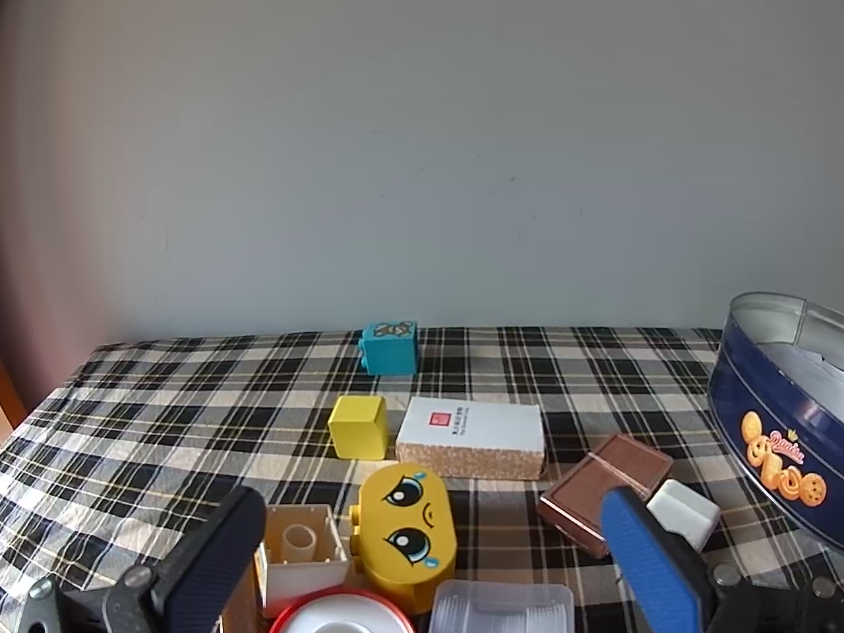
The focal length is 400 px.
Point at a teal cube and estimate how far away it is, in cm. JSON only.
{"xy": [386, 345], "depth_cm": 29.4}
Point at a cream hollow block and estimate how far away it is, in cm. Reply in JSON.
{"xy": [302, 556], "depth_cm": 13.0}
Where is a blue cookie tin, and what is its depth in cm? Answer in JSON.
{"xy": [771, 384], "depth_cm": 16.9}
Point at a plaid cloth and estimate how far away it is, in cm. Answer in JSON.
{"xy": [107, 473], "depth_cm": 21.1}
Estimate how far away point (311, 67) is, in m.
0.265
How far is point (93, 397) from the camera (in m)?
0.295
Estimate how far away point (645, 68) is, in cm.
24.2
